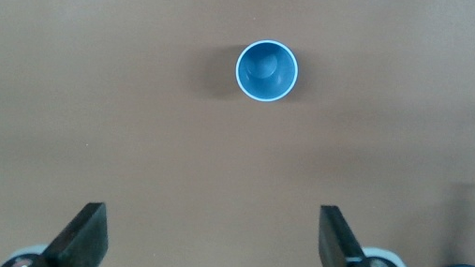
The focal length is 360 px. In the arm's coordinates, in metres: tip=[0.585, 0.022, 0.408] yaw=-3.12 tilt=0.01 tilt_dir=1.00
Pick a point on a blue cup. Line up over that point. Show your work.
Blue cup: at (266, 66)
Spot straight below the gripper: (232, 88)
Error right in the image ≈ 0.054 m
Error up in the image ≈ 0.035 m
Image right, in the arm's axes = (cos(yaw), sin(yaw)) = (cos(-3.12), sin(-3.12)) = (-1.000, -0.022)
Image up, in the arm's axes = (-sin(yaw), cos(yaw)) = (0.022, -1.000)
Move = error right * image right + error up * image up = 0.054 * (-1.000, -0.022) + 0.035 * (0.022, -1.000) = (-0.053, -0.036) m
Target = tip + move = (0.585, 0.022) + (-0.053, -0.036) = (0.532, -0.014) m
Length of the move = sqrt((-0.053)^2 + (-0.036)^2) = 0.064 m
Lined up before moving (within 0.02 m)? 0.064 >= 0.02, so no
